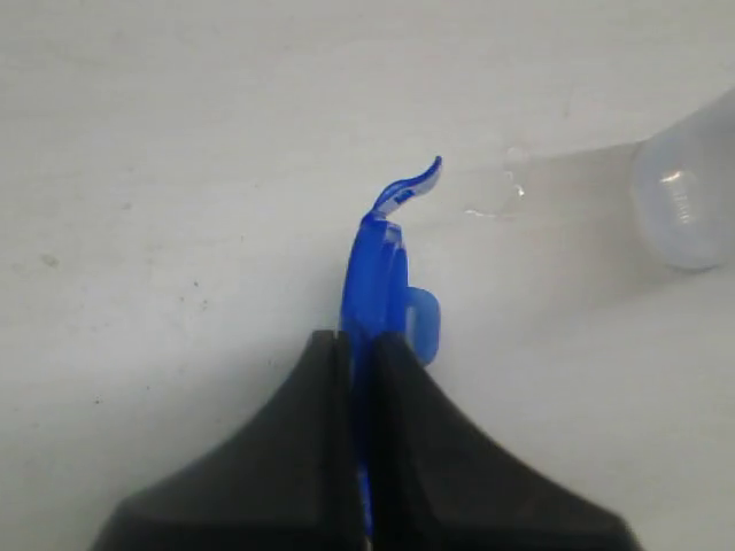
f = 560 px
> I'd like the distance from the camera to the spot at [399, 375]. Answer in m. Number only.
0.097
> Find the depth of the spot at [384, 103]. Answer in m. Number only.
0.256
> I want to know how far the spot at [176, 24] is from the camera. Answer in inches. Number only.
9.9
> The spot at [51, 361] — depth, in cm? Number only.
22.1
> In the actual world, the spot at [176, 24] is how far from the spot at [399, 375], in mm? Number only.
214
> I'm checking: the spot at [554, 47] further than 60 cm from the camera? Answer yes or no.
No.
